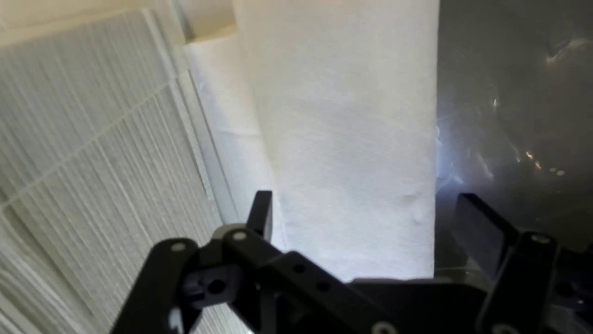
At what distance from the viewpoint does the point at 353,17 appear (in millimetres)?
130

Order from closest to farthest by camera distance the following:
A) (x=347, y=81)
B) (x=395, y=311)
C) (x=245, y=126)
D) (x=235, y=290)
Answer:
(x=395, y=311), (x=235, y=290), (x=347, y=81), (x=245, y=126)

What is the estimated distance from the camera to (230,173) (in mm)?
193

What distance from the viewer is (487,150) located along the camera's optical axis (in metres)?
0.348

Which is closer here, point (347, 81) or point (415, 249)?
point (347, 81)

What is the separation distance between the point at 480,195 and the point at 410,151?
26.7 cm

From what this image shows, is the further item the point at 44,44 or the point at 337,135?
the point at 337,135

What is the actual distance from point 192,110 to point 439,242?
363mm

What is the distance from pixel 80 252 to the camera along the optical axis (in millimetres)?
113

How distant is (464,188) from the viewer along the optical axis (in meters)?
0.376

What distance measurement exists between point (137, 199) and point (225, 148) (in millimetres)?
55

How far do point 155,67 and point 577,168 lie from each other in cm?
40.1

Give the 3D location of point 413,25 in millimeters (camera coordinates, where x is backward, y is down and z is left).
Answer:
(-134, -56, -45)

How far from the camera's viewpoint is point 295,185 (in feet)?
0.549

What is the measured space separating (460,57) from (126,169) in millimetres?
287

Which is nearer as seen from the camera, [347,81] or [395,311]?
[395,311]

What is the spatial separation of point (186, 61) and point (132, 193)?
6.5 cm

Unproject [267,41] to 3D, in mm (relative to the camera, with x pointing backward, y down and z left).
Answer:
(-136, -50, 12)

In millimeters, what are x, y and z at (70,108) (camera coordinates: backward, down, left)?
(-110, -19, 74)

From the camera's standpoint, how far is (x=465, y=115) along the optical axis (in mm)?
330

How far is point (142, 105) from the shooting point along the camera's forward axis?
0.473 ft

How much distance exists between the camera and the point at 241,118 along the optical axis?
0.167 metres

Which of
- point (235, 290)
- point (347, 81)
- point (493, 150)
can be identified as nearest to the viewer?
point (235, 290)
